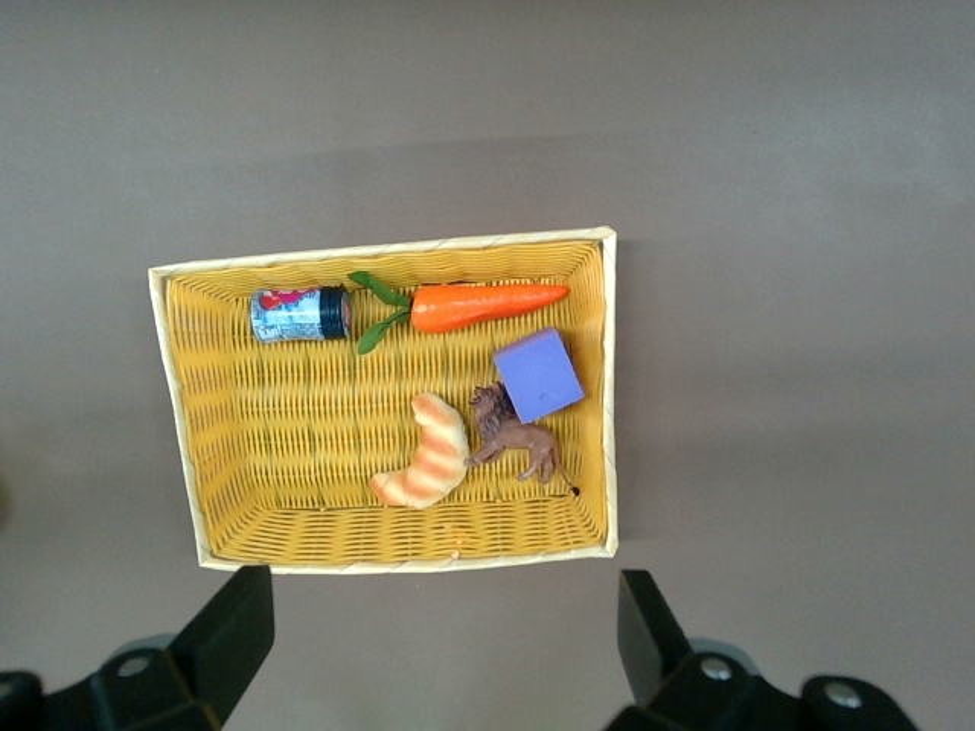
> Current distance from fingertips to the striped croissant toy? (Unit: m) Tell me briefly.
About 0.381 m straight-line.
